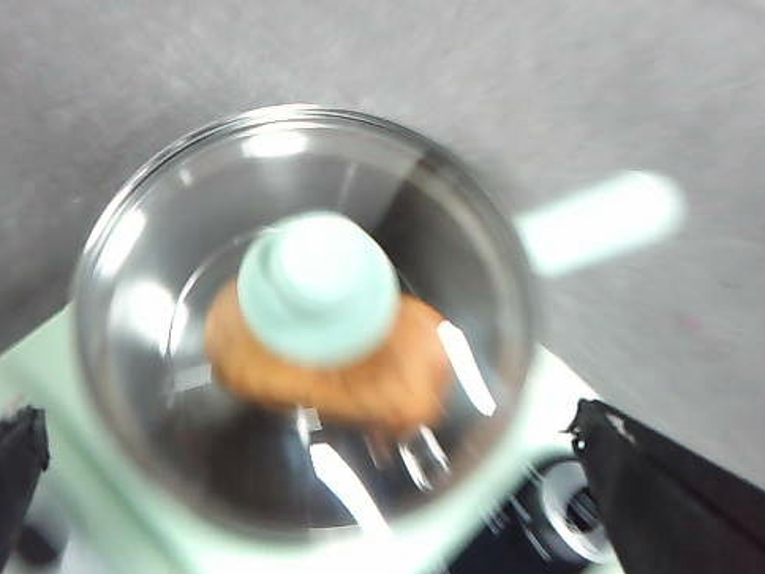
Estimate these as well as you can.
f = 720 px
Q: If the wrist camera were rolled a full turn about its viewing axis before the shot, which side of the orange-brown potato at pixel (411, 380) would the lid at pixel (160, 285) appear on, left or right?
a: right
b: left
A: b
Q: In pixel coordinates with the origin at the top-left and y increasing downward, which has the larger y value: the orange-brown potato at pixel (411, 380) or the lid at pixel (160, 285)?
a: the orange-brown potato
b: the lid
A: a
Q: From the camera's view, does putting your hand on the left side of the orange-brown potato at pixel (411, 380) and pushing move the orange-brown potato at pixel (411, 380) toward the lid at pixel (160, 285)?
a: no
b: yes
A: a
